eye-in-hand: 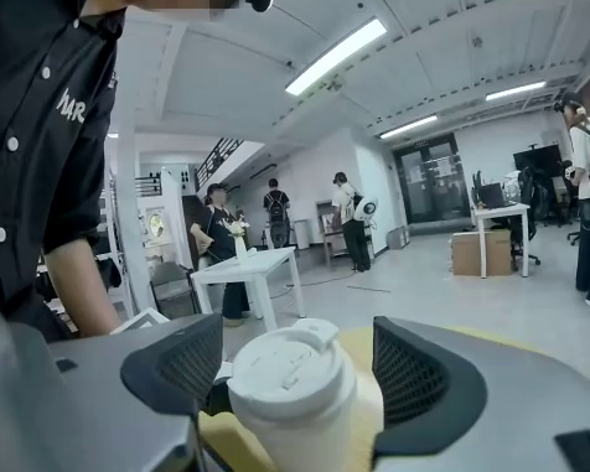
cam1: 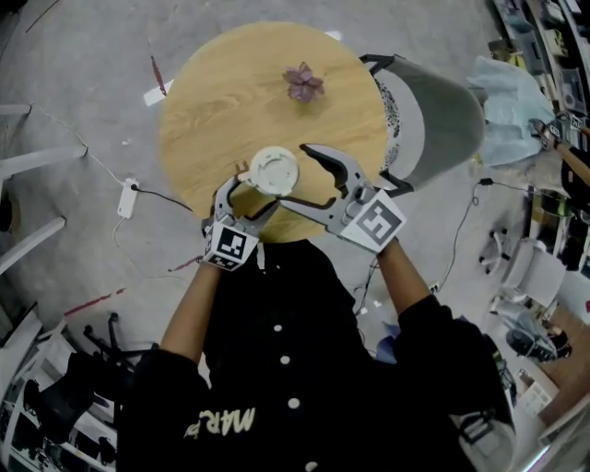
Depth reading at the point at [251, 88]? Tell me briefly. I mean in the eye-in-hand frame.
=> About 2.21 metres.
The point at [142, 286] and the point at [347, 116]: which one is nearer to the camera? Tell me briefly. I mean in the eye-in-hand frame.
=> The point at [142, 286], by the look of it.
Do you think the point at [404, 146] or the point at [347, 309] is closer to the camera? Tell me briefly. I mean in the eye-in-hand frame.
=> The point at [347, 309] is closer to the camera.
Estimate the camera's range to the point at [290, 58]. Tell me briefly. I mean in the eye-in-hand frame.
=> Looks like 1.78 metres.
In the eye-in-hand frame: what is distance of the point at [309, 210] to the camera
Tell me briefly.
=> About 4.58 metres from the camera.
